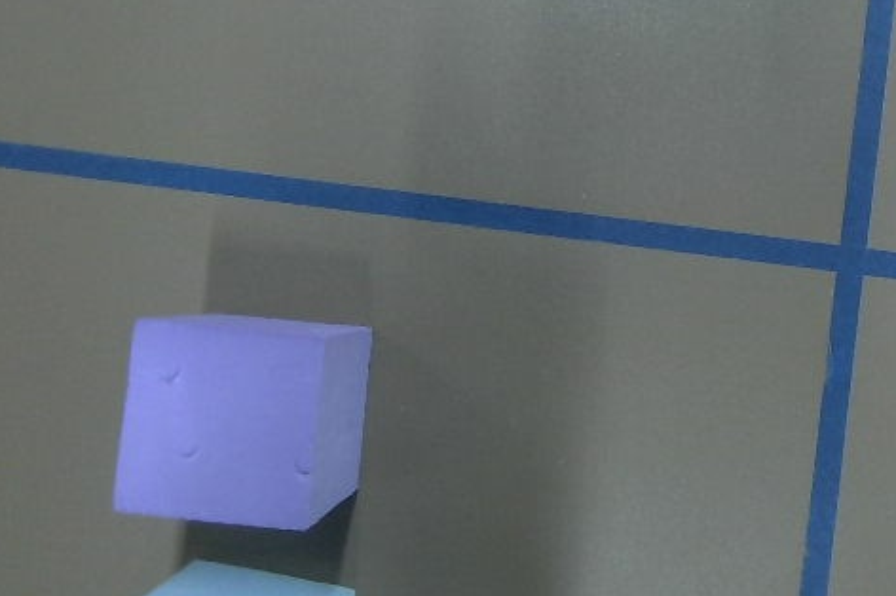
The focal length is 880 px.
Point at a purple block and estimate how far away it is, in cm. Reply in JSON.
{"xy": [245, 407], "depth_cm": 27.3}
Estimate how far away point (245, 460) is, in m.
0.27
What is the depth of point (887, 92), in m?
0.34
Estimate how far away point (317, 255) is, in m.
0.34
